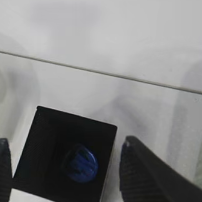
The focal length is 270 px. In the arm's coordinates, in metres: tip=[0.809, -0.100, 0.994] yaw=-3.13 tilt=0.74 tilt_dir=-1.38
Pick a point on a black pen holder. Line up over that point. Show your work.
Black pen holder: at (66, 158)
Going straight down, the gripper lands at: (87, 159)
Gap right in the image ≈ -0.024 m
Gap up in the image ≈ 0.001 m
Image right, in the arm's axes = (cos(yaw), sin(yaw)) = (cos(-3.13), sin(-3.13)) = (-1.000, -0.012)
Image up, in the arm's axes = (-sin(yaw), cos(yaw)) = (0.012, -1.000)
Move = gap right × image right + gap up × image up = -0.024 × (-1.000, -0.012) + 0.001 × (0.012, -1.000) = (0.024, -0.001) m
New position = tip + move = (0.809, -0.100) + (0.024, -0.001) = (0.833, -0.101) m
Distance to move = √(0.024² + (-0.001)²) = 0.024 m
Already lined up (within 0.02 m)? 0.024 ≥ 0.02, so no
